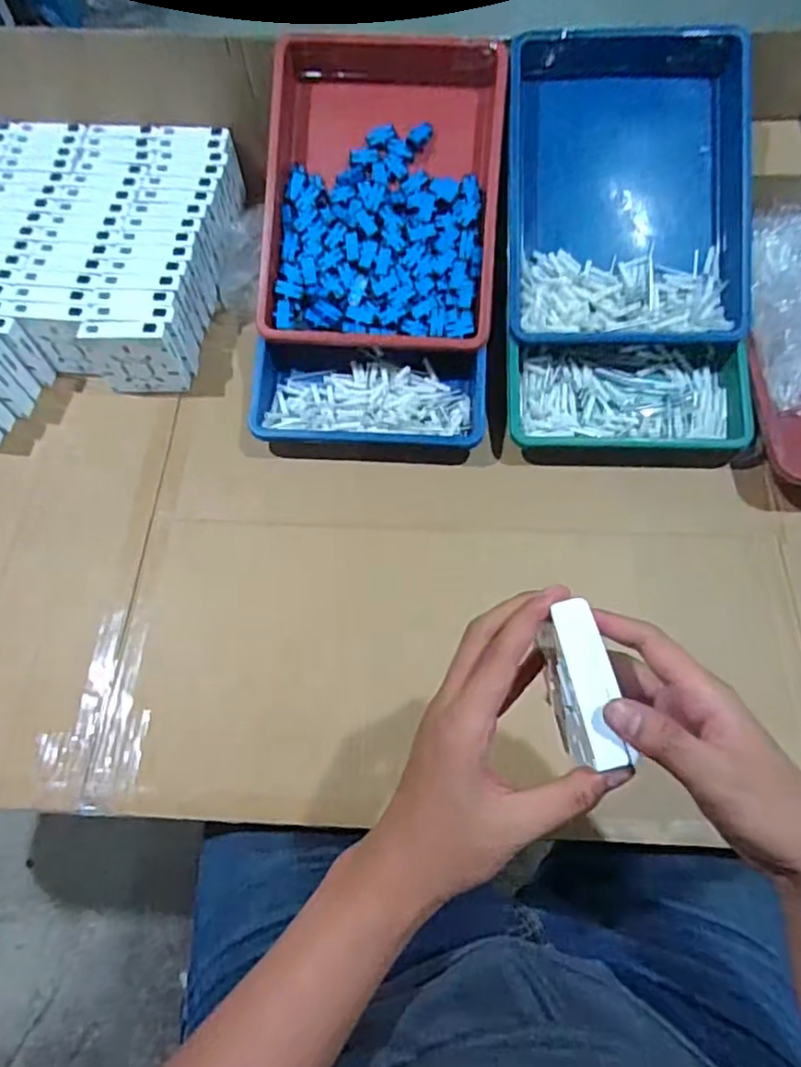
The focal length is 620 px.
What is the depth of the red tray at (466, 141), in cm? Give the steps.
Edge pixels: (381, 37), (381, 349)
Actual size ≈ 32.2 cm
Size in the image = 349 - 37 = 312 px
Distance from the camera = focal length · actual size / size in the image = 620 · 32.2 / 312 = 64.0 cm
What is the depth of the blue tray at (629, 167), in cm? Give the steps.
Edge pixels: (623, 31), (623, 345)
Actual size ≈ 31.9 cm
Size in the image = 345 - 31 = 314 px
Distance from the camera = focal length · actual size / size in the image = 620 · 31.9 / 314 = 63.0 cm
